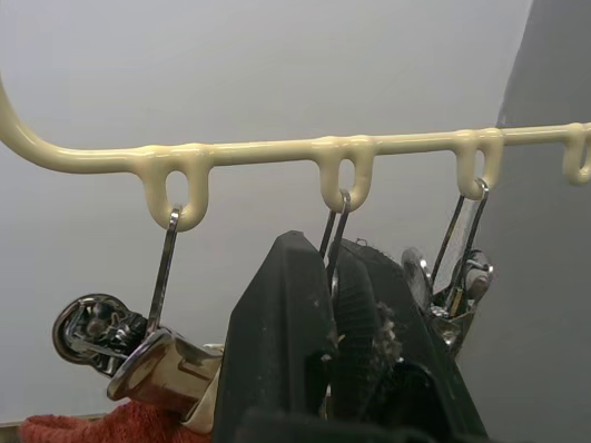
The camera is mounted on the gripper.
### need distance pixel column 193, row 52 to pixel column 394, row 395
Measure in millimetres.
525 mm

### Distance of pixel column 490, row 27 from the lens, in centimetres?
60.4 cm

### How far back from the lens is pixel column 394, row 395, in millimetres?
65 mm

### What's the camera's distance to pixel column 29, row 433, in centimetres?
9.8 cm

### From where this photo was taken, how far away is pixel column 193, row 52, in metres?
0.519 m

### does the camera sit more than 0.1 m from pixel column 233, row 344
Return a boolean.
false

